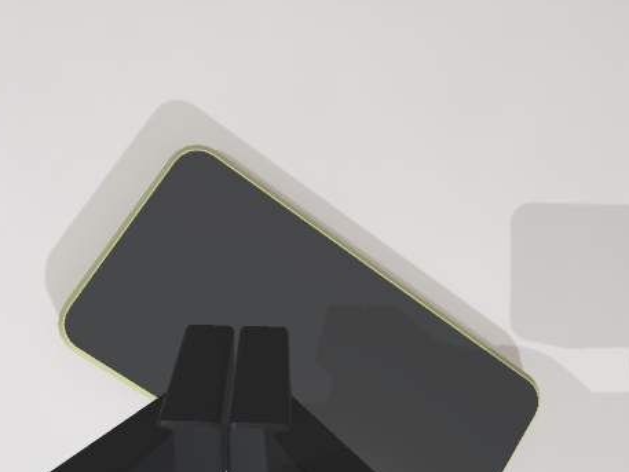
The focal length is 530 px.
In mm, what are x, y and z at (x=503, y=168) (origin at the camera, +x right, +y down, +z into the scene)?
(67, -24, 193)

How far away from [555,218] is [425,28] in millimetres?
83

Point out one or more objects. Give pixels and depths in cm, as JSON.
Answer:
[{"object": "phone", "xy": [336, 319], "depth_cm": 16.8}]

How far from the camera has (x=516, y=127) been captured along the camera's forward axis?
0.19 meters

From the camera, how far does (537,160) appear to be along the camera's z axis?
197 millimetres

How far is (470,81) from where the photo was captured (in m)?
0.19

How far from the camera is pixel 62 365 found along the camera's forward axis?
15.4 centimetres

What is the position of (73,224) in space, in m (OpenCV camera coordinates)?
(-0.073, -0.003, 0.154)

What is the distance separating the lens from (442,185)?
0.19 meters

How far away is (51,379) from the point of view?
153 mm

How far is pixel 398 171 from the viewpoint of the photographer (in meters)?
0.18

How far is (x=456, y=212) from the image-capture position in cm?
18.8
